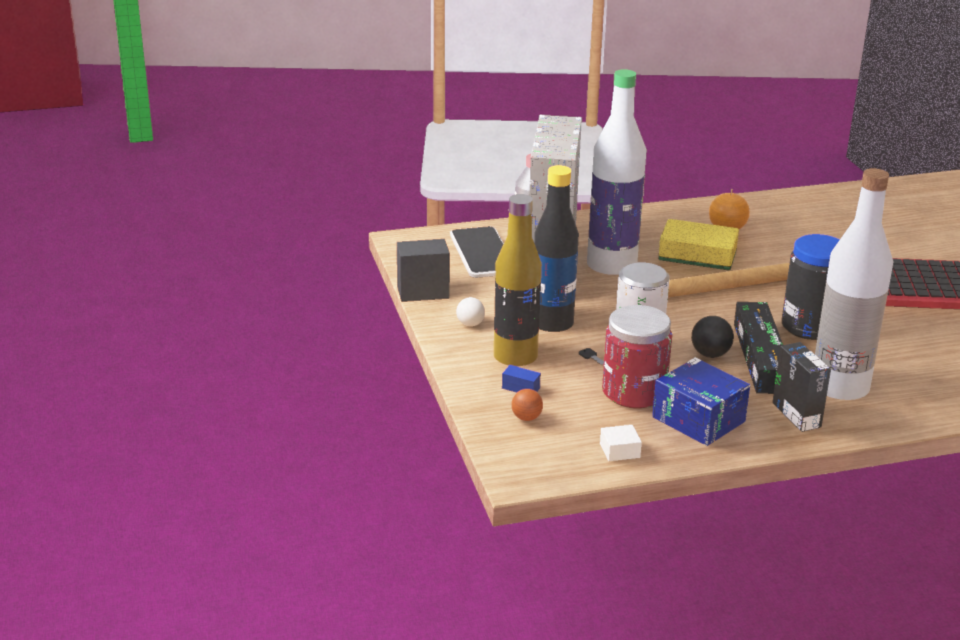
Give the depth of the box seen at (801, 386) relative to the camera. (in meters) 1.75 metres.
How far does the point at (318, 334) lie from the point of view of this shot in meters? 3.54 metres.
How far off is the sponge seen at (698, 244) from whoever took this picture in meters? 2.12 metres.
